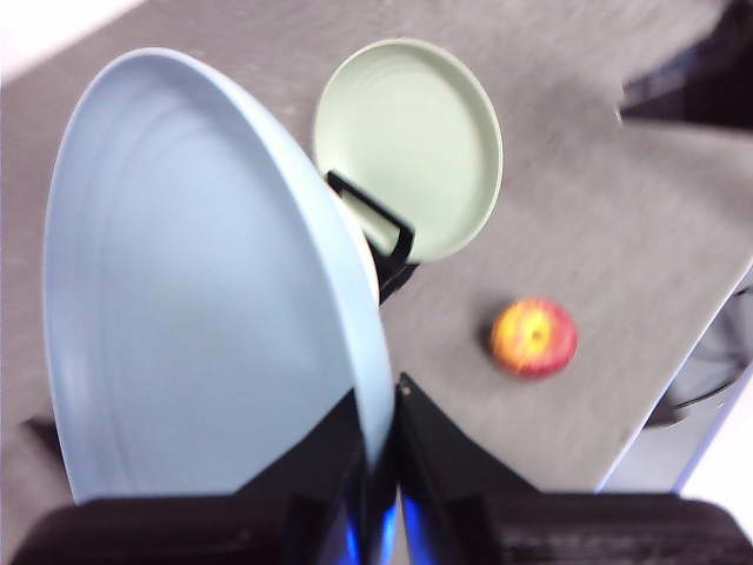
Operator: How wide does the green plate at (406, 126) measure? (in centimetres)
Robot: Roughly 18.9 centimetres.
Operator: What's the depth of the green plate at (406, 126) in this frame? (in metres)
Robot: Roughly 0.500 metres.
